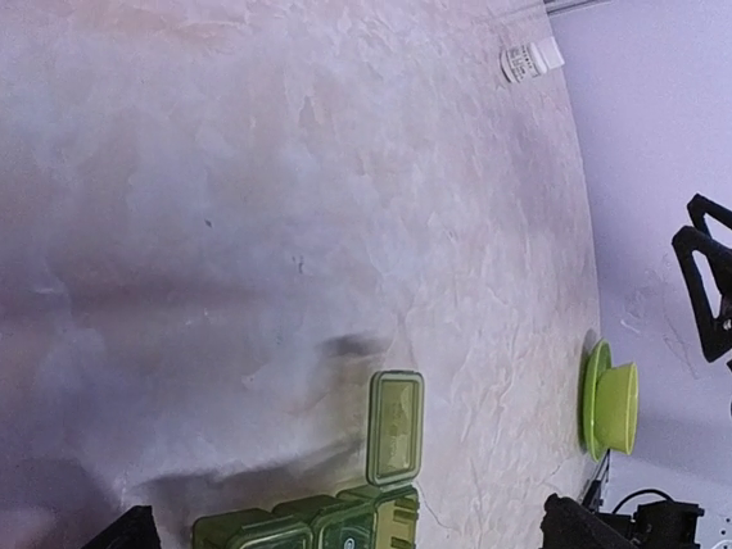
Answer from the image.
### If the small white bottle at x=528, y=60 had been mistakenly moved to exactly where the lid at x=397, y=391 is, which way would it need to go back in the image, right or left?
right

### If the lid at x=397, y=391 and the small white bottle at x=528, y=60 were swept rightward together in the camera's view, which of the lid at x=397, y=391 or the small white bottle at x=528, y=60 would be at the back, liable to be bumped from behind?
the lid

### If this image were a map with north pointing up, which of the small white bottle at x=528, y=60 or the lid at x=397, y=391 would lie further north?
the small white bottle

